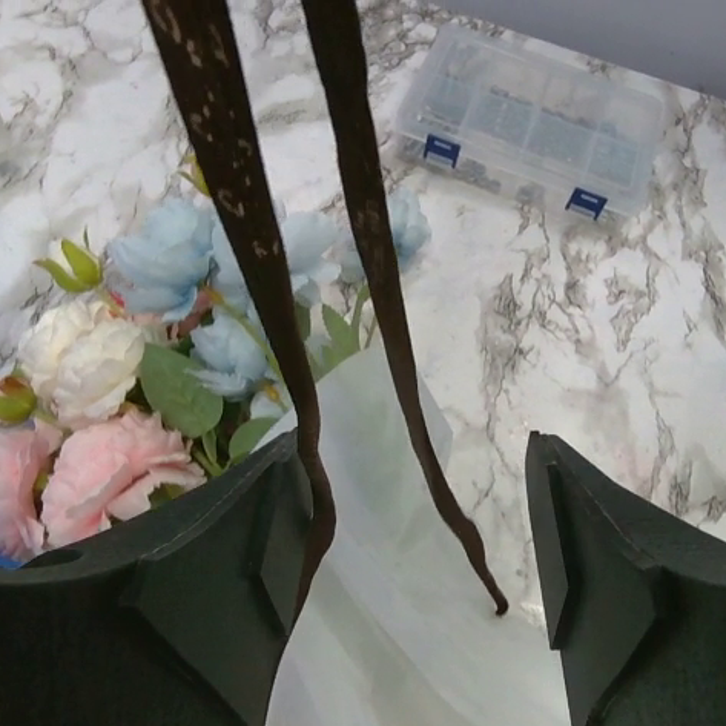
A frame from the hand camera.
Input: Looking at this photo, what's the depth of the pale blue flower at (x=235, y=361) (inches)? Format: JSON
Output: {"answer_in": 11.7}
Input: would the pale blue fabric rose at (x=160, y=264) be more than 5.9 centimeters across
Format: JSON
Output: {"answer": false}
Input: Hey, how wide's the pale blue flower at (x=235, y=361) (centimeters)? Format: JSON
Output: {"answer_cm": 3.9}
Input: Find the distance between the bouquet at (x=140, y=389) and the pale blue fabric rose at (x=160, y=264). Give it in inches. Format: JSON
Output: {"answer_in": 2.8}
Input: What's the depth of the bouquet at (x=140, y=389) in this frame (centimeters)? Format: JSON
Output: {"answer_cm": 30.8}
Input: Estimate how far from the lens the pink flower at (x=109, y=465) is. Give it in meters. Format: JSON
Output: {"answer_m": 0.276}
